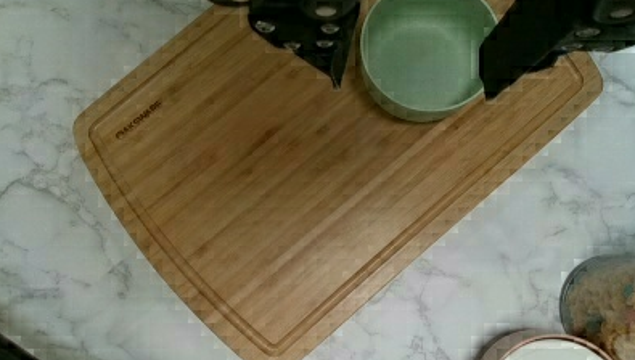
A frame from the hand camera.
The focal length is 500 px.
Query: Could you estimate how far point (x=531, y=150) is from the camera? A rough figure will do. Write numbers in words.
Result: Forty-five centimetres
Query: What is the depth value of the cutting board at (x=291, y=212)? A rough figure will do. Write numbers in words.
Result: Forty-four centimetres
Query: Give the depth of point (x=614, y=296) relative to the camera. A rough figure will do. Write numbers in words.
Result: Thirty-eight centimetres
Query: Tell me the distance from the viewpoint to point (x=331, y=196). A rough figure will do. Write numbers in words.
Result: Forty-four centimetres
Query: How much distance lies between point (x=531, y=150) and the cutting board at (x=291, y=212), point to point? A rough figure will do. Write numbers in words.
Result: Twenty-two centimetres
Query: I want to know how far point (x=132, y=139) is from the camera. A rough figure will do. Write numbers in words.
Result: Forty-five centimetres
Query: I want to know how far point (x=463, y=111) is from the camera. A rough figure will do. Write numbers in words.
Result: Forty-five centimetres
